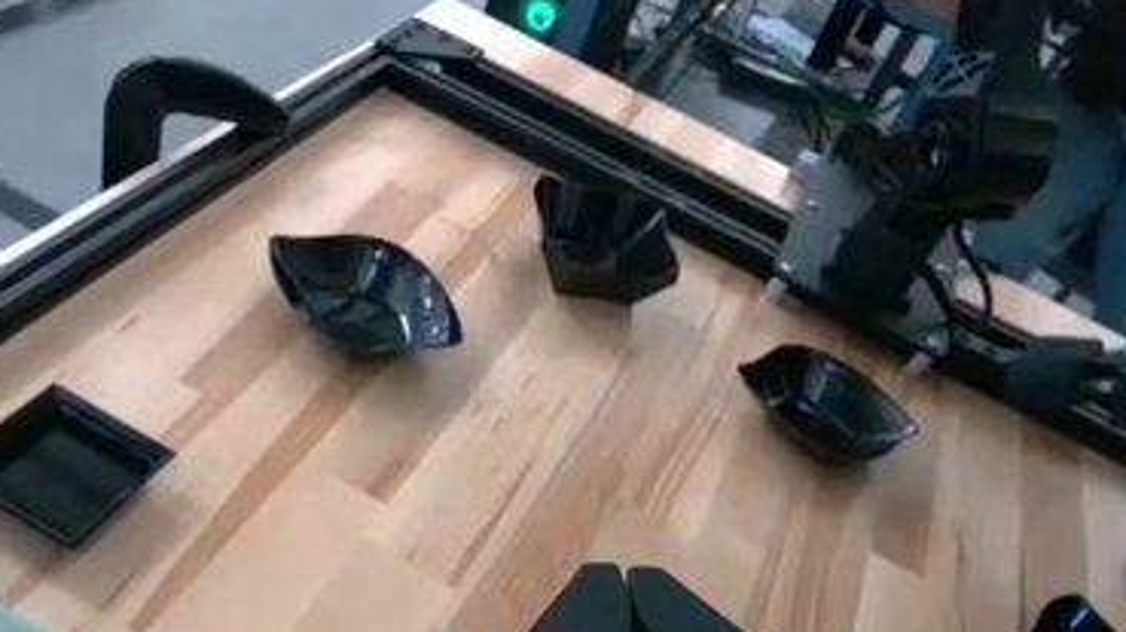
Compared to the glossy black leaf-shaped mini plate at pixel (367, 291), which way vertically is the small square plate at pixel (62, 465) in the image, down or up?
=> down
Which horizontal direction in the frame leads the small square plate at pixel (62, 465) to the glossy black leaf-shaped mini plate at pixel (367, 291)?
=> right
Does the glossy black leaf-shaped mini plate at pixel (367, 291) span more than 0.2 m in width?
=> no
